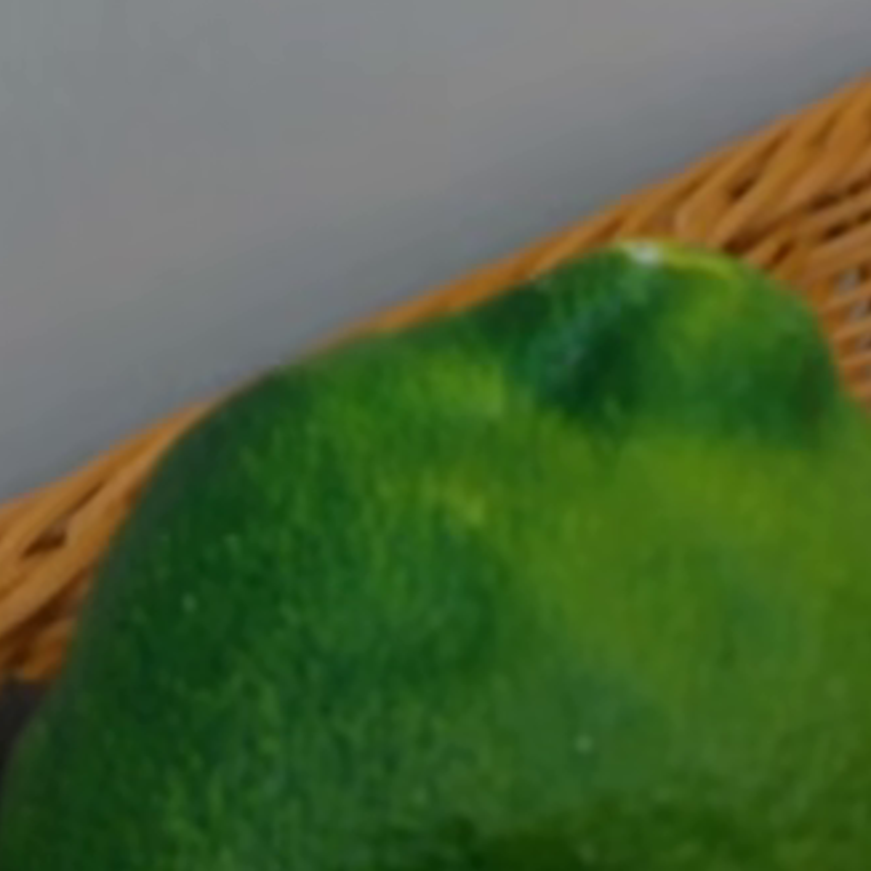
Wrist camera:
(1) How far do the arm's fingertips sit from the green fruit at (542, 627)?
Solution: Looks like 45 millimeters.
